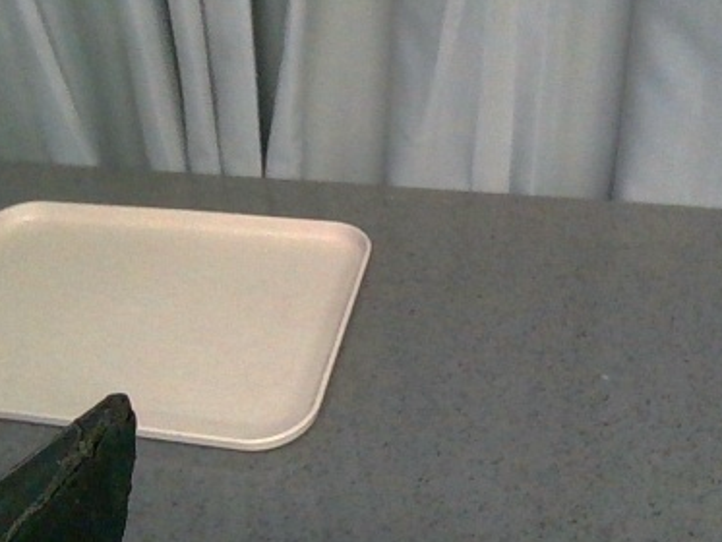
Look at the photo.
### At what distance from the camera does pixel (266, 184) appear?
It's about 66.0 centimeters away.

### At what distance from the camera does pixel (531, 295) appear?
It's about 51.3 centimeters away.

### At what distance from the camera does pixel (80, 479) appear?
It's about 8.4 centimeters away.

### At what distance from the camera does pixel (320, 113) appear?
It's about 64.5 centimeters away.

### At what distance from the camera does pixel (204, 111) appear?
It's about 64.4 centimeters away.

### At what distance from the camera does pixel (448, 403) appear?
It's about 43.4 centimeters away.

